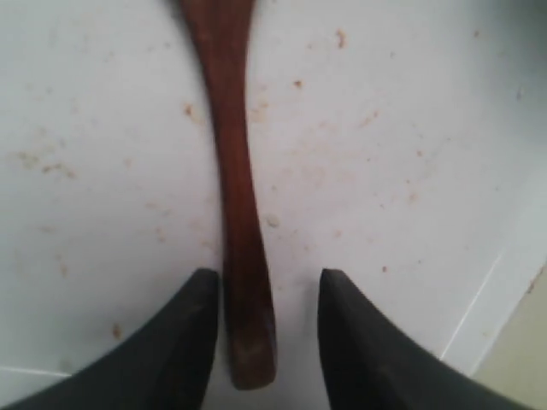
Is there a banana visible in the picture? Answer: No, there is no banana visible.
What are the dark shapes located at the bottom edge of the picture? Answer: They are the two black fingers of a gripper.
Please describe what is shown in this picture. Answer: A slender, dark reddish-brown utensil-like object lies over a white surface scattered with small brown specks, with two black gripper fingers at the bottom edge.
I'm wondering how far the dark reddish-brown spoon at x=235, y=171 is from the white tray at x=385, y=128. Round it. Don't use digits. Answer: five centimetres
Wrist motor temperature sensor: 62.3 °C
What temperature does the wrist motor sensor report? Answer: 62.3 °C
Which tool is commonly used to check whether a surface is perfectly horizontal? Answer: A spirit level
